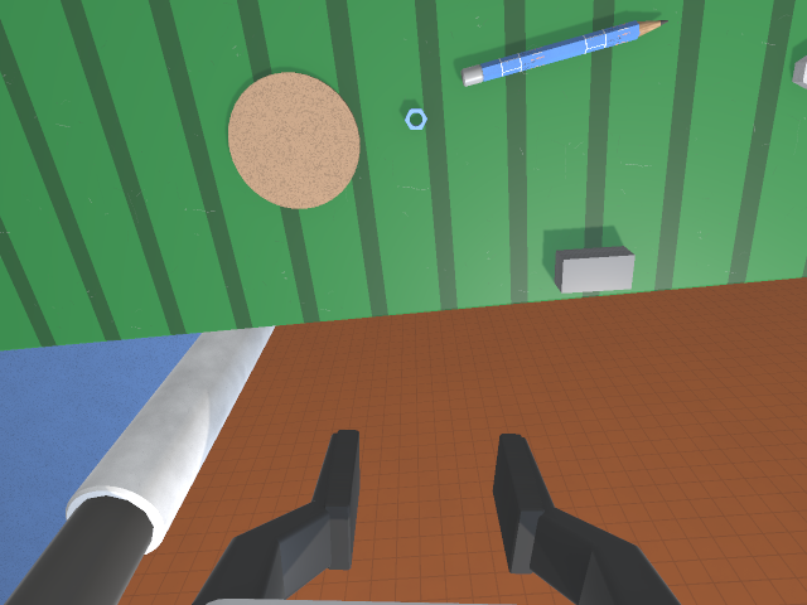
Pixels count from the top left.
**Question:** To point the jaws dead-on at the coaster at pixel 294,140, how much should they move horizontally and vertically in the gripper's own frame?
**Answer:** Approximately 3.2 inches to the left and 2.7 inches up.

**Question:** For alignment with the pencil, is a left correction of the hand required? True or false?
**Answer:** False

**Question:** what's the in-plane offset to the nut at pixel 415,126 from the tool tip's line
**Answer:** Adjust 0.0 inches to the left and 3.1 inches up.

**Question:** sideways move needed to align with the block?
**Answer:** I'd say 5.0 inches to the right.

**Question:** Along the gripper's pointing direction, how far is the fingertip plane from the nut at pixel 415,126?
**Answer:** Close to 9.0 inches.

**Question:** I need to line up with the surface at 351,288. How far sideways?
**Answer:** I'd say 1.9 inches to the left.

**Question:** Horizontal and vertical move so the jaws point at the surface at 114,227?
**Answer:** Approximately 8.7 inches to the left and 0.3 inches up.

